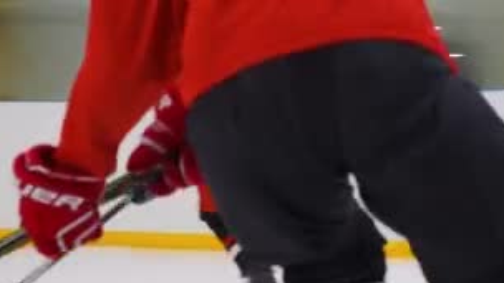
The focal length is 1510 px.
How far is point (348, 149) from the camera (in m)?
2.221
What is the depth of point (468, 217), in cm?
210.2
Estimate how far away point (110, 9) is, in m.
2.416
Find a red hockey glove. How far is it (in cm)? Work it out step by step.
Pixel: (166, 149)
Opposite edges: (166, 93), (168, 194)
Size in pixels = sqrt((168 - 166)**2 + (194 - 93)**2) = 101 px
True size ~ 20.3 cm
Distance from the camera = focal length * true size / size in pixels = 1510 * 20.3 / 101 = 303.5 cm
